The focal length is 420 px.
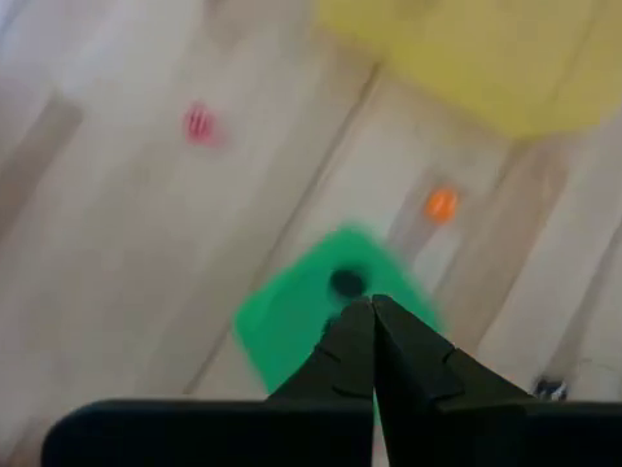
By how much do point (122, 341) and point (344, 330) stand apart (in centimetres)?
21.4

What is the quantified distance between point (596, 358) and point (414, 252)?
138 mm

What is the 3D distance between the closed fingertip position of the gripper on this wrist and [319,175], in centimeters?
16.6

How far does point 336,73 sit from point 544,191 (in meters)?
0.156

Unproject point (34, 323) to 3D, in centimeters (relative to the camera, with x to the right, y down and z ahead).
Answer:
(-16.3, 5.3, 25.5)

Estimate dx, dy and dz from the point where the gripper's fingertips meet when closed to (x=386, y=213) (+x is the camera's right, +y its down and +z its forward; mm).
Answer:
(32, -33, 154)

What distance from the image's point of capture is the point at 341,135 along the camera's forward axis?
0.873ft

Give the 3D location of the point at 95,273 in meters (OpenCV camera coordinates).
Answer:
(-0.129, 0.024, 0.258)

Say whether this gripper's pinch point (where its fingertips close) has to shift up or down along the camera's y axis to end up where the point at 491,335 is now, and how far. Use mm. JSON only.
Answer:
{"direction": "down", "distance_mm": 44}

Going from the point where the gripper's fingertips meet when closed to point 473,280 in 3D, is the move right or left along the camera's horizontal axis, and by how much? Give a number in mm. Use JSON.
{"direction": "right", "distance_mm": 87}

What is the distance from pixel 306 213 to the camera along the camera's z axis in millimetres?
262

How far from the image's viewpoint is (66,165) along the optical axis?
0.262 m

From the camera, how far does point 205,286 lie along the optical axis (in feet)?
0.847

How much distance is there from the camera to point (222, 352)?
0.255m

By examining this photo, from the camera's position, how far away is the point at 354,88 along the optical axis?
0.881ft

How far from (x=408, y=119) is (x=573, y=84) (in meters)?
0.116

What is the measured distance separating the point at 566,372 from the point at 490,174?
0.136m

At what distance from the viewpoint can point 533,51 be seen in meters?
0.272

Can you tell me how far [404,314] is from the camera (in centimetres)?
9.2

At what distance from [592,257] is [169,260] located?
0.270 metres

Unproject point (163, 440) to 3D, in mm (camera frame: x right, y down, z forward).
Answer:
(-12, 18, 36)

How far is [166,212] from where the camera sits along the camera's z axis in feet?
0.857
